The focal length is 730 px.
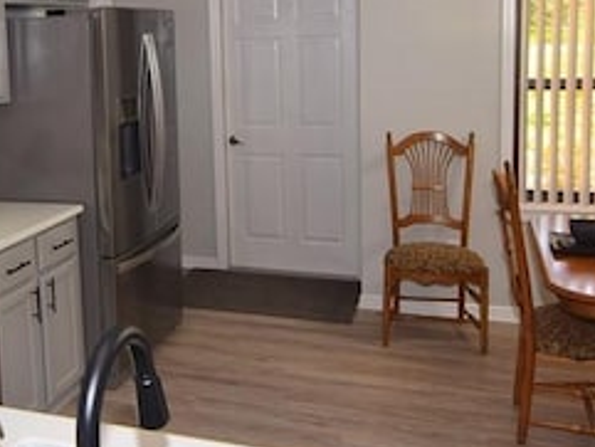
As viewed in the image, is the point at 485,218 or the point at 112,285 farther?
the point at 485,218

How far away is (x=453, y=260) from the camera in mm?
3924

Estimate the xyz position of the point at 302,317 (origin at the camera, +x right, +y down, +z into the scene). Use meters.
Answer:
(0.00, 0.52, 4.38)

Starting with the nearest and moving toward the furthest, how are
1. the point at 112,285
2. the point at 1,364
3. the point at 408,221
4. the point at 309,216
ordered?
the point at 1,364, the point at 112,285, the point at 408,221, the point at 309,216

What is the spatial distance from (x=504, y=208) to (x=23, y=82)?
2.16 meters

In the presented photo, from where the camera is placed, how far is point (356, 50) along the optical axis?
462cm

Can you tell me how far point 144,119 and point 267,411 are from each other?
1437 millimetres

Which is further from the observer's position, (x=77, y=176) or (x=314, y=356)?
(x=314, y=356)

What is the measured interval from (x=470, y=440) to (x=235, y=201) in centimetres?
240

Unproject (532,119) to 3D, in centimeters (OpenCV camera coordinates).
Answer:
(123, -58, 415)

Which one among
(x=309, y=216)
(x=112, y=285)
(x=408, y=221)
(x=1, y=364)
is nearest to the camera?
(x=1, y=364)

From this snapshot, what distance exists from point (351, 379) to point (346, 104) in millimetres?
1841

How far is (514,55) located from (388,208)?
1074mm

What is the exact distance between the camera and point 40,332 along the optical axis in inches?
117

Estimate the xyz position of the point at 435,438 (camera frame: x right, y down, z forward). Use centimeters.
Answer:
(51, 83, 317)

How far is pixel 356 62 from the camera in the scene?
15.2ft

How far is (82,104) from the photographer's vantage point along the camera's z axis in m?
3.09

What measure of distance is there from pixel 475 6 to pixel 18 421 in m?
3.37

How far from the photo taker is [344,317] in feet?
14.4

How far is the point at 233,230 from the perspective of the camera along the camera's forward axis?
5.10 metres

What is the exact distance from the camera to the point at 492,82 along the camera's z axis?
4.07 metres

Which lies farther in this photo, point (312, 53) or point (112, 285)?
point (312, 53)

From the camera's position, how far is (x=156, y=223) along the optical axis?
3.67 metres
